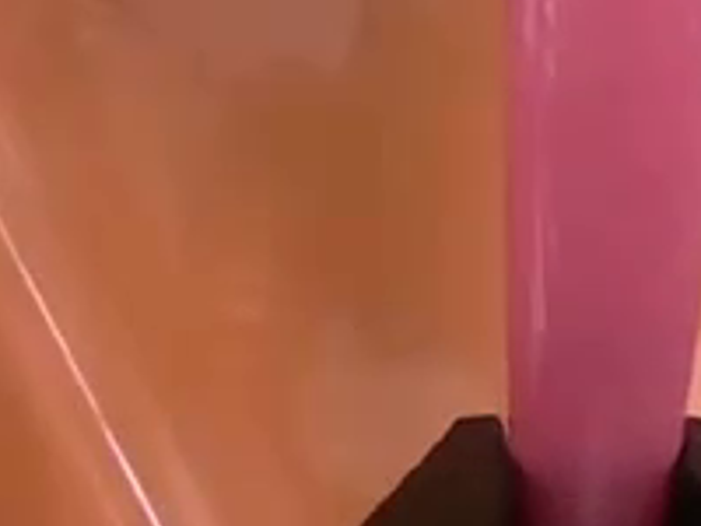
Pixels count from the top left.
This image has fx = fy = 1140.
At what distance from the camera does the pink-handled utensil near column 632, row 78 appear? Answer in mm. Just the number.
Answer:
69
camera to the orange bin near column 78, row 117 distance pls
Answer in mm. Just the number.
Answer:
164
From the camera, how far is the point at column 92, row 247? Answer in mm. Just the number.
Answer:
168
